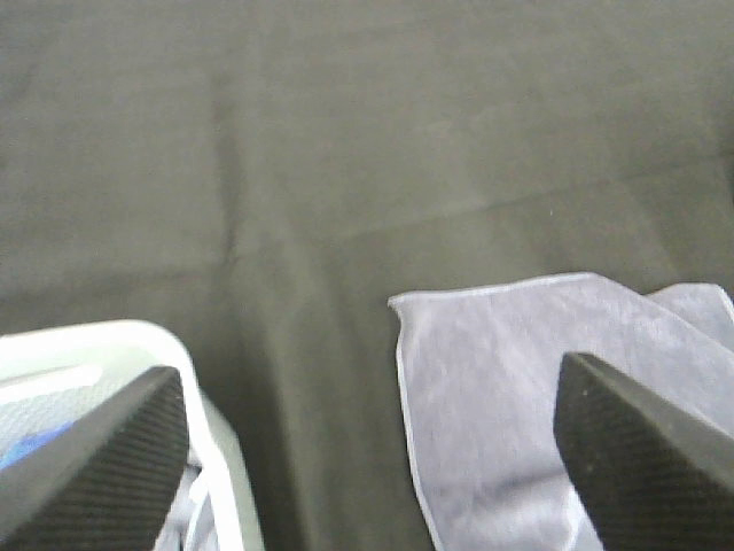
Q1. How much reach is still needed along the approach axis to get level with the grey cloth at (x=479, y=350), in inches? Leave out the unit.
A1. 13.9

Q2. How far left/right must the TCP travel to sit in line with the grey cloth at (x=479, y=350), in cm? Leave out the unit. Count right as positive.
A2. 11.1

